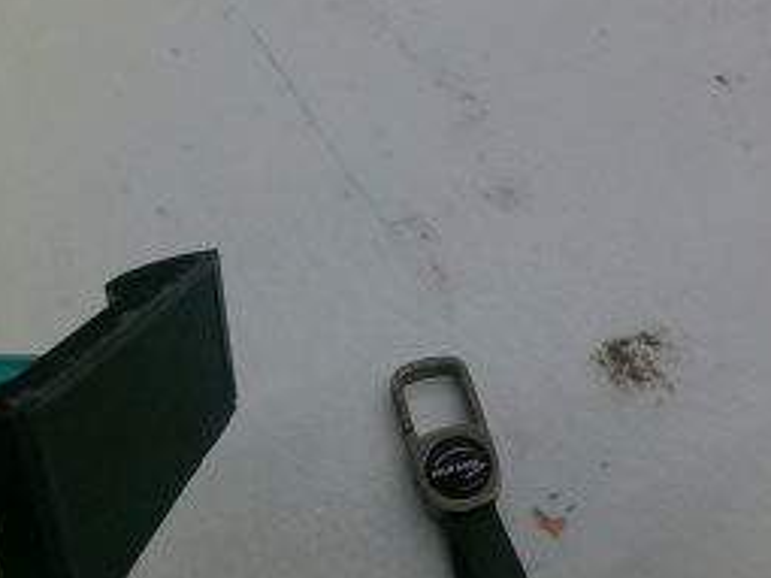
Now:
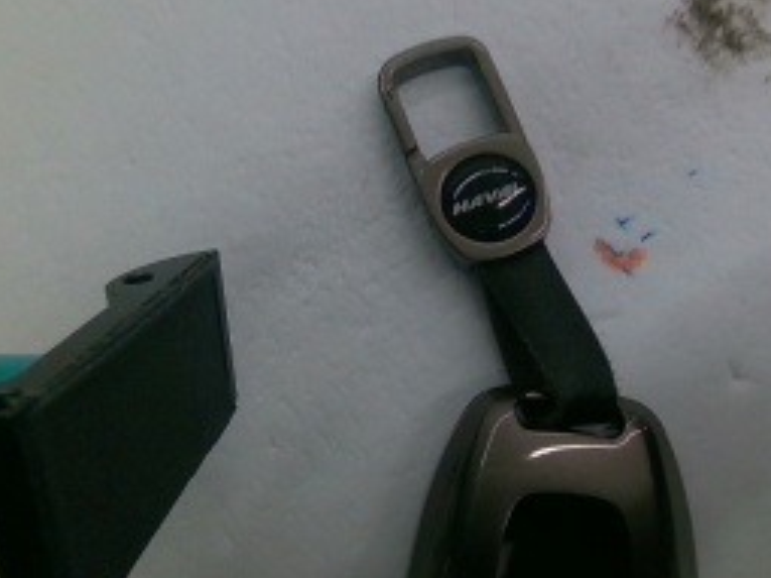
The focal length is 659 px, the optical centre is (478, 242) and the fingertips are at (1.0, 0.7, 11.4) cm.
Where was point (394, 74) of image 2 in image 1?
[403, 376]
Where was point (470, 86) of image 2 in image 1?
[453, 390]
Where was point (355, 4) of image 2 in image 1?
[381, 328]
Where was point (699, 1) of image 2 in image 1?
[613, 346]
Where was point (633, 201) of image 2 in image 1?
[561, 481]
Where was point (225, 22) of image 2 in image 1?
[292, 331]
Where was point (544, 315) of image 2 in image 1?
[489, 557]
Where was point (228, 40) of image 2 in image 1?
[292, 343]
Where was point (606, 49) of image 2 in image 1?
[548, 373]
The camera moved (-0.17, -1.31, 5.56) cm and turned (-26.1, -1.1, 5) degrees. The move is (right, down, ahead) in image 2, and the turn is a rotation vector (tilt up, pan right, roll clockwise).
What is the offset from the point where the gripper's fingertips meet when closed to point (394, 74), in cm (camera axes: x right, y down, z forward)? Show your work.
Same point in image 1: (403, 376)
Lens distortion: small, but there's too little parallax to triangulate reliably
Estimated depth: about 12.0 cm
Right of the camera = (x - centre x) * depth / focal length = (394 - 478) * 12.0 / 659 = -1.5 cm
Down from the camera = (y - centre y) * depth / focal length = (74 - 242) * 12.0 / 659 = -3.1 cm
Offset = (right, down, depth) - fingertips = (-1.5, -3.1, 12.0) - (1.0, 0.7, 11.4) = (-2.5, -3.8, 0.6) cm
Between the fingers? no
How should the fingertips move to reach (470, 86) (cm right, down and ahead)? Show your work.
Same point in image 1: (453, 390)
Lens distortion: small
Corrected for the turn = (453, 390) rotated by (26.1, 1.1, -5) degrees = (466, 86)
Parallax in x = 466 - 470 = -4 px, too small to triangulate
Estimated depth: about 12.4 cm
Right of the camera = (x - centre x) * depth / focal length = (470 - 478) * 12.4 / 659 = -0.2 cm
Down from the camera = (y - centre y) * depth / focal length = (86 - 242) * 12.4 / 659 = -2.9 cm
Offset = (right, down, depth) - fingertips = (-0.2, -2.9, 12.4) - (1.0, 0.7, 11.4) = (-1.2, -3.6, 1.0) cm
Between the fingers? no
